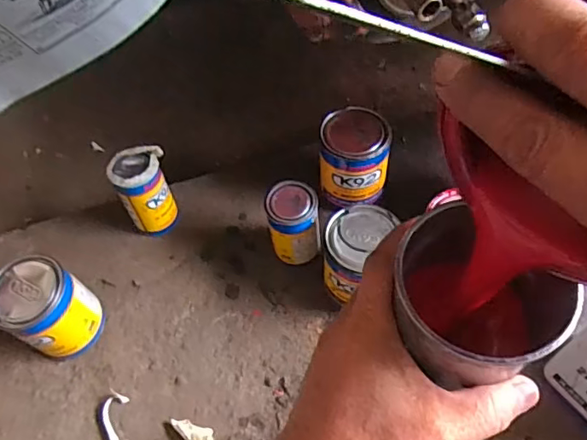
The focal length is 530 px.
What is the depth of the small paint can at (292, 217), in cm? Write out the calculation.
Edge pixels: (287, 180), (301, 264)
Real size: about 12.6 cm
Size in the image = sqrt((301 - 287)^2 + (264 - 180)^2) = 85 px
Distance = focal length * real size / size in the image = 530 * 12.6 / 85 = 78.6 cm
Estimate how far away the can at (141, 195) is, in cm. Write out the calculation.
Edge pixels: (131, 147), (152, 234)
Real size: about 14.1 cm
Size in the image = sqrt((152 - 131)^2 + (234 - 147)^2) = 89 px
Distance = focal length * real size / size in the image = 530 * 14.1 / 89 = 84.0 cm
